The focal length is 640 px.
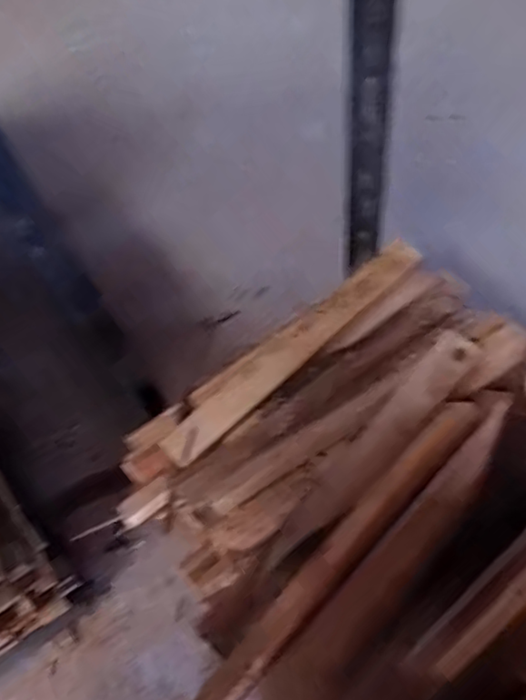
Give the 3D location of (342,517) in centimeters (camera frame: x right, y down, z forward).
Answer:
(9.4, 19.7, 75.0)

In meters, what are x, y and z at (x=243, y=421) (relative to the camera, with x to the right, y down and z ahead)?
(-0.027, 0.103, 0.926)

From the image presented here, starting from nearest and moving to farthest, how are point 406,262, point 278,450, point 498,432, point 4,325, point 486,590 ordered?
point 486,590 → point 498,432 → point 278,450 → point 406,262 → point 4,325

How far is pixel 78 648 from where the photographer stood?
3.827ft

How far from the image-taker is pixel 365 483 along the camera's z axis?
77.6cm

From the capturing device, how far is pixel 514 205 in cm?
150.5

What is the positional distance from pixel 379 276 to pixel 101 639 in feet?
2.664

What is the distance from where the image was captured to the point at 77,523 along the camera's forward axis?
127.5 cm

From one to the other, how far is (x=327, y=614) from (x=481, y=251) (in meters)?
1.060

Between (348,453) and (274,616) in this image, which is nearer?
(274,616)

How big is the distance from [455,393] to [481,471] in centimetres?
12.9

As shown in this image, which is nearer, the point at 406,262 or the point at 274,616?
the point at 274,616

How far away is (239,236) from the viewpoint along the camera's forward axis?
163.0cm

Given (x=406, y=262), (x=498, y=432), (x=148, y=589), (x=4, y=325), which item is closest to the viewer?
(x=498, y=432)

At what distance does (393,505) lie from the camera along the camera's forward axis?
0.714 m

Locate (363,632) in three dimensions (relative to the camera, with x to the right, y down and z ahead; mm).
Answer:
(109, 303, 684)

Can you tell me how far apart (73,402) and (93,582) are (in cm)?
44.6

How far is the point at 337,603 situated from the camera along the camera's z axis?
2.241ft

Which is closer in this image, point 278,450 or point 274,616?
point 274,616

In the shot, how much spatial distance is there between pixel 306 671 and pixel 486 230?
115.2 cm

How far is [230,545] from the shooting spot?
79.0 centimetres

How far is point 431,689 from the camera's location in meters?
0.597

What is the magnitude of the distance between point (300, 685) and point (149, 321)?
3.437 feet
